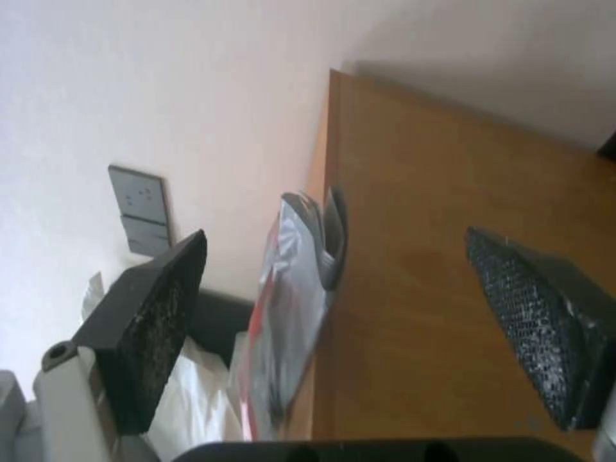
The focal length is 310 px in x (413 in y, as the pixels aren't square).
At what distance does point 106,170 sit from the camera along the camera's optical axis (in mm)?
524

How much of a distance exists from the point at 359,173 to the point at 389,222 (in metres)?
0.048

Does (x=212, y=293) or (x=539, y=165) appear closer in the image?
(x=539, y=165)

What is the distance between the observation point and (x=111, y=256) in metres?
0.657

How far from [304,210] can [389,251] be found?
99mm

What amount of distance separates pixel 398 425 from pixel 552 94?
1.295ft

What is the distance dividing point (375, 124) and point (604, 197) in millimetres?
295

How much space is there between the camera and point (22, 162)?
52.7 centimetres

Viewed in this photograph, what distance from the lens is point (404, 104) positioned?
14.82 inches

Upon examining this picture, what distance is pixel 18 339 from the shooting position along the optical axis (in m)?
0.918

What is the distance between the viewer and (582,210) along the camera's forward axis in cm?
35.2

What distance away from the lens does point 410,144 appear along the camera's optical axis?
1.118ft

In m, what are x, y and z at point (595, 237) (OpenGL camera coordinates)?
(0.311, -0.005, -0.332)

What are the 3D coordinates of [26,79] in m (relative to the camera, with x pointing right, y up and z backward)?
(-0.405, 0.163, -0.441)

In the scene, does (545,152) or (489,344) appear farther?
(545,152)

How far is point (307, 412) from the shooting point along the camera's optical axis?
0.649 ft

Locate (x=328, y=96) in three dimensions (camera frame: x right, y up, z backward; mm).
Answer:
(23, 115, -351)

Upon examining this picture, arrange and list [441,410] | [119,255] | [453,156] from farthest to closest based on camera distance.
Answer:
1. [119,255]
2. [453,156]
3. [441,410]

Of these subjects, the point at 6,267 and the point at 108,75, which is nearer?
the point at 108,75

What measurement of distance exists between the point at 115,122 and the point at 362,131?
14.88 inches

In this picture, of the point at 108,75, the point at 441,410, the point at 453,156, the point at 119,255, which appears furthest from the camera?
the point at 119,255

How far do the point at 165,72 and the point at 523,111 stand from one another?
18.95 inches

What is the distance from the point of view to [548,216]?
332 millimetres
